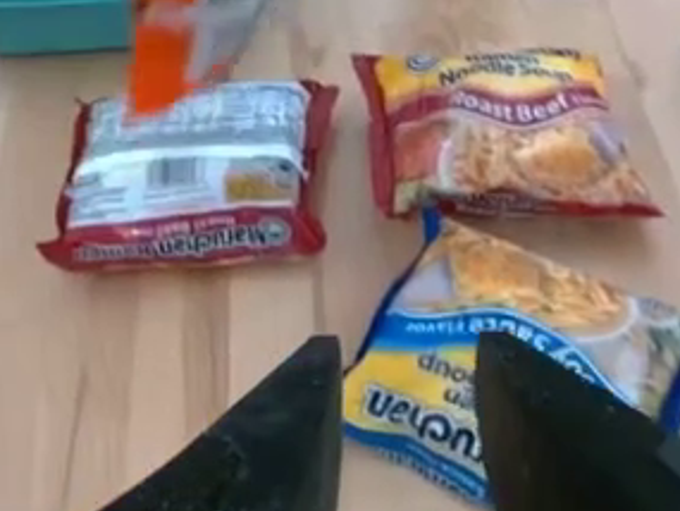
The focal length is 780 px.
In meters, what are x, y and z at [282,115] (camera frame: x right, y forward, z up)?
(-0.030, 0.403, 0.073)

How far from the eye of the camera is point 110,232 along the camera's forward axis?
0.375 metres

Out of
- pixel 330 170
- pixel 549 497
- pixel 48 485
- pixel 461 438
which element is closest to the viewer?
pixel 549 497

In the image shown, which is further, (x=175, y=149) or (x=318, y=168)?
(x=318, y=168)

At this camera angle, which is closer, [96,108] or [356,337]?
[356,337]

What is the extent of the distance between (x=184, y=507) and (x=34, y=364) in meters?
0.344

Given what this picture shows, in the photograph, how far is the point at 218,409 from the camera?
35.5cm

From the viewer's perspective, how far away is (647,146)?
415mm

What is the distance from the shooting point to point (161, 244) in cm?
37.8

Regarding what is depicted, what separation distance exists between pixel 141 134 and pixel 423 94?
0.481 feet

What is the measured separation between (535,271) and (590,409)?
0.265 metres

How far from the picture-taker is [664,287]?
37.0 cm

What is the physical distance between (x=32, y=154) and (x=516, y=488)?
1.382ft

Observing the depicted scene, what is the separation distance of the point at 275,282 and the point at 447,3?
225 millimetres

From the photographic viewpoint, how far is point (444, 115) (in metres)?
0.374

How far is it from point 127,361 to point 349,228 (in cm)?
12.9

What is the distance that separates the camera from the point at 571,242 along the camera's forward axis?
38.7cm

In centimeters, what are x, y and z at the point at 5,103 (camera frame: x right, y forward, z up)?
(-20.8, 47.5, 9.5)

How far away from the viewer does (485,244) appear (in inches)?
13.64

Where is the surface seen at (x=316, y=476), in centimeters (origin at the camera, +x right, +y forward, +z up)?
(-0.2, 7.5, -2.1)

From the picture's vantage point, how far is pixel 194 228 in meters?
0.376

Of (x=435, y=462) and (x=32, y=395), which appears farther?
(x=32, y=395)

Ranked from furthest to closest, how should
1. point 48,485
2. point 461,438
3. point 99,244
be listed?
point 99,244 > point 48,485 > point 461,438
